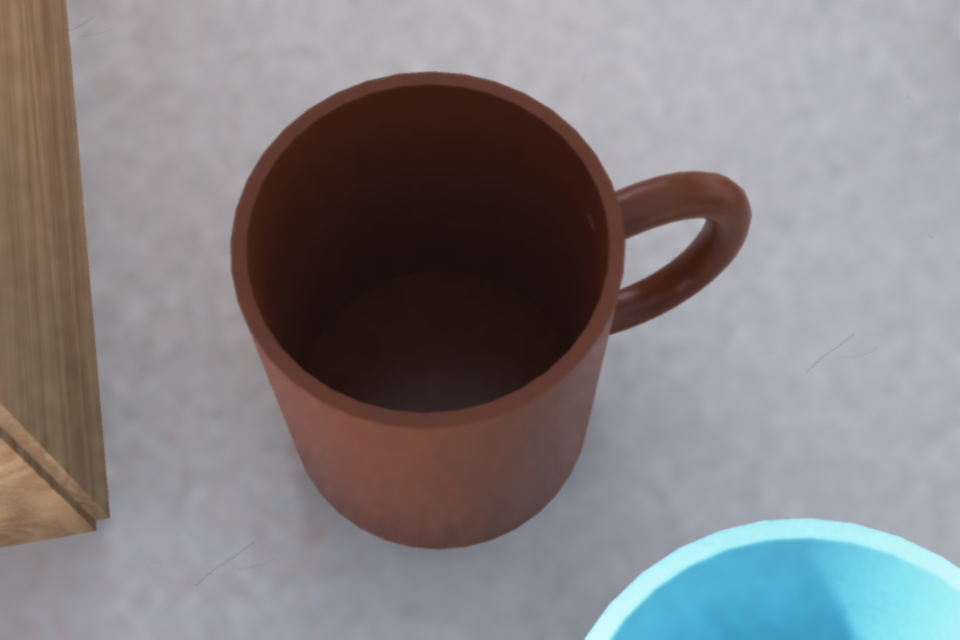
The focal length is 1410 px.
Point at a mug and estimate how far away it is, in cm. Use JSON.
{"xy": [451, 295], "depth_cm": 36.0}
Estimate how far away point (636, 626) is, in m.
0.23
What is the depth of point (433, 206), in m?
0.33
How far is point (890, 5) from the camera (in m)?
0.40
